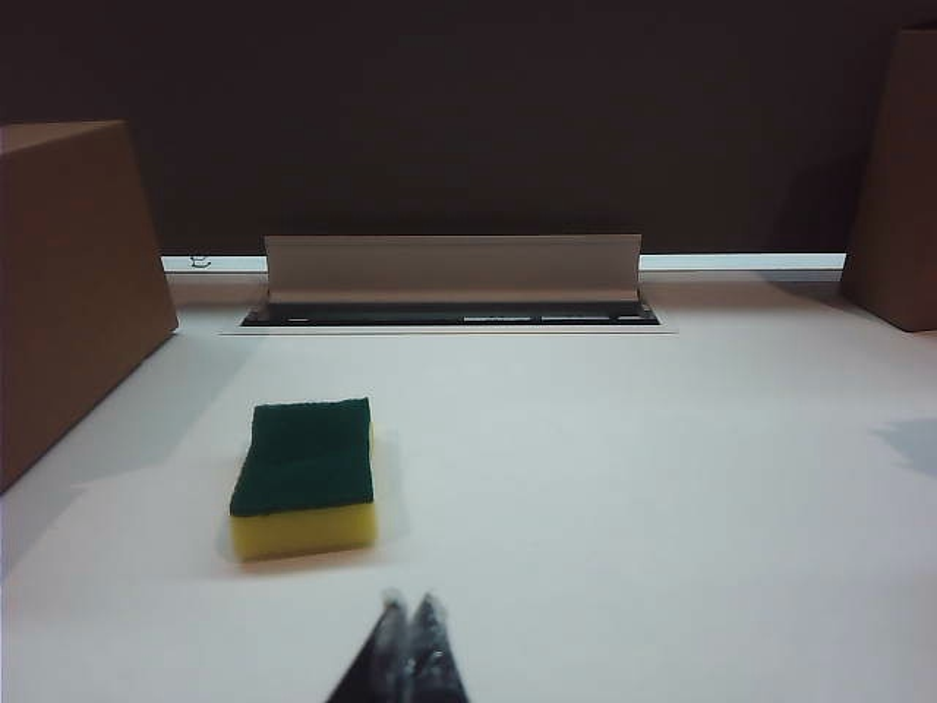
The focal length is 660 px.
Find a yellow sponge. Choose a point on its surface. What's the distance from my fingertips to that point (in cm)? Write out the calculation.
Where the fingertips would meet: pixel (414, 608), depth: about 9.6 cm
Yellow sponge: pixel (306, 476), depth: about 34.7 cm
Ahead = object depth - fingertip depth = 34.7 - 9.6 = 25.1 cm
Right of the fingertips: about -8.0 cm
Down from the fingertips: about 2.9 cm
Distance = sqrt(ahead^2 + right^2 + down^2) = sqrt(25.1^2 + (-8.0)^2 + 2.9^2) = 26.5 cm
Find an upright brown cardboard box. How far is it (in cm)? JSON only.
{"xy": [73, 280], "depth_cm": 44.0}
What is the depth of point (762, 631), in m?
0.293
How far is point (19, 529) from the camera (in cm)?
35.4
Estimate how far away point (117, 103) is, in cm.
62.9
